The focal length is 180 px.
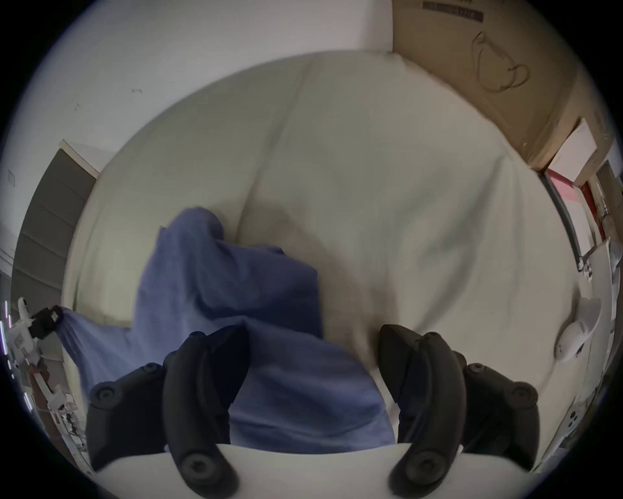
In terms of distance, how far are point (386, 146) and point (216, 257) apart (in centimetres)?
17.1

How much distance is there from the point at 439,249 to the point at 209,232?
0.16 m

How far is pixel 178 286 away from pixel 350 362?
0.13 meters

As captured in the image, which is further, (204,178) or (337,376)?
(204,178)

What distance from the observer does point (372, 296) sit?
0.341 ft

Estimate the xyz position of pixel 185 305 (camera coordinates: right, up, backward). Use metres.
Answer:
(-0.088, -0.039, -0.106)

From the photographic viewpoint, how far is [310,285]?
0.11 m

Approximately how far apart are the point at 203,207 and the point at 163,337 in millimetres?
123

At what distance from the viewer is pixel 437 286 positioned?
0.10 metres

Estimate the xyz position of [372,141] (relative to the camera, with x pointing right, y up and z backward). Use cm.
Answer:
(5.9, 10.4, -15.0)

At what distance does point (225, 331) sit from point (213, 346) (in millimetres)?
17

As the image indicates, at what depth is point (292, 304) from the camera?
110 mm

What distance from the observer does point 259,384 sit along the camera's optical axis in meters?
0.09

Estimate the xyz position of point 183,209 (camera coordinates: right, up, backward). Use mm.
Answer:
(-132, 42, -158)

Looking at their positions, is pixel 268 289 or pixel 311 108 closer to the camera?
pixel 268 289

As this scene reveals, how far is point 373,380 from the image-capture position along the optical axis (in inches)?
3.57

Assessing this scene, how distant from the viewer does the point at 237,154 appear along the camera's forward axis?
0.568ft

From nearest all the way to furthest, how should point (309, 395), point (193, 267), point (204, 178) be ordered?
point (309, 395) → point (193, 267) → point (204, 178)

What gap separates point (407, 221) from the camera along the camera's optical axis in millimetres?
117

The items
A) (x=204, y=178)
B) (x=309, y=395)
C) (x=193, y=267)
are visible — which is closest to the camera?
(x=309, y=395)

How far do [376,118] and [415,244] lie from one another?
0.504 ft

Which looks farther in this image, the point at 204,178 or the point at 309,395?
the point at 204,178

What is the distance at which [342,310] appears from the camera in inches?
4.09
